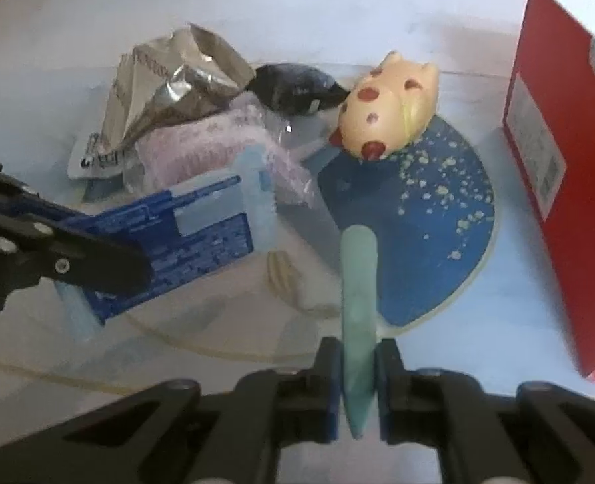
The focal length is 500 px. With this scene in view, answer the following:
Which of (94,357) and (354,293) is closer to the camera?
(354,293)

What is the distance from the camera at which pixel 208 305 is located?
0.730 feet

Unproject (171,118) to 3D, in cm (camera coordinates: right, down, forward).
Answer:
(-7.1, -6.8, 26.4)

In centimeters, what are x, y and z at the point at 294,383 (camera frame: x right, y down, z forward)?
(-0.1, 2.9, 9.9)

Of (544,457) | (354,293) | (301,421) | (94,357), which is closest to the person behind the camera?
(544,457)

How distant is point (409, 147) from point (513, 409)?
0.226 m

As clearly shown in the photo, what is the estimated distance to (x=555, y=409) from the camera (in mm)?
74

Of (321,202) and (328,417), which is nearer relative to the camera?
(328,417)

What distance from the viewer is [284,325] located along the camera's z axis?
0.696 ft

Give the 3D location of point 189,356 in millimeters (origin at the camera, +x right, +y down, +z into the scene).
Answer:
(-48, 49, 207)

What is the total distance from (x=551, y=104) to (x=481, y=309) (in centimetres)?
11.3

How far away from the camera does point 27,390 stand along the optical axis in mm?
197

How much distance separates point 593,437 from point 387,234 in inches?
6.96

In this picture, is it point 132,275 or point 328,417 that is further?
point 132,275

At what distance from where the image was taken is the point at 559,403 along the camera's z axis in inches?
3.00

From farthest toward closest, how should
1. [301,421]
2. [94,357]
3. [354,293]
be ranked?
[94,357], [354,293], [301,421]

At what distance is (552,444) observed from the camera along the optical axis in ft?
0.218

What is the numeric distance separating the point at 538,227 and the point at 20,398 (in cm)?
27.1

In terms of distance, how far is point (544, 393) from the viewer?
0.265ft

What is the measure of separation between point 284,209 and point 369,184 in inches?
1.92

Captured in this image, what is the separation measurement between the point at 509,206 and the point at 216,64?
0.182 meters

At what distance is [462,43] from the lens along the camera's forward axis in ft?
1.281

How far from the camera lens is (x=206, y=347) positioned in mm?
209
